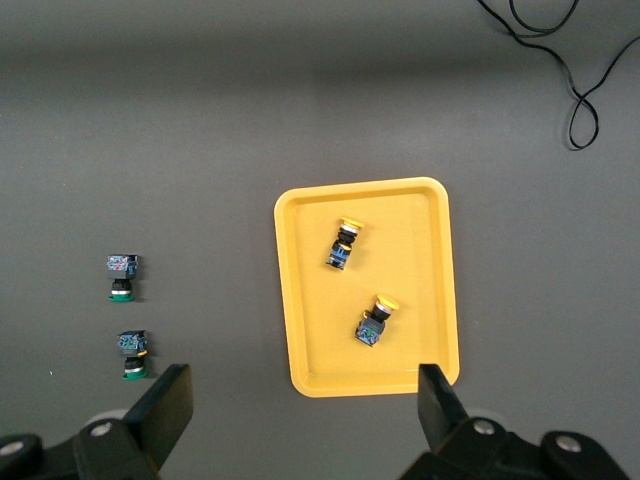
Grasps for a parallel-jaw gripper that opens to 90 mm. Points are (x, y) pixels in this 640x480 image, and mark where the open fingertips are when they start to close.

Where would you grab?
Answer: [[359, 308], [390, 325]]

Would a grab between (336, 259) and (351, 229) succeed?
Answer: No

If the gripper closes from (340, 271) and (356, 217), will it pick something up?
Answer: Yes

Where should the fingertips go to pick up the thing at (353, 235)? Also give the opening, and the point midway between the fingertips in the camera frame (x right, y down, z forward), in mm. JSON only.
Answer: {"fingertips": [[330, 236], [358, 249]], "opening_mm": 48, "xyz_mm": [34, 3, 609]}

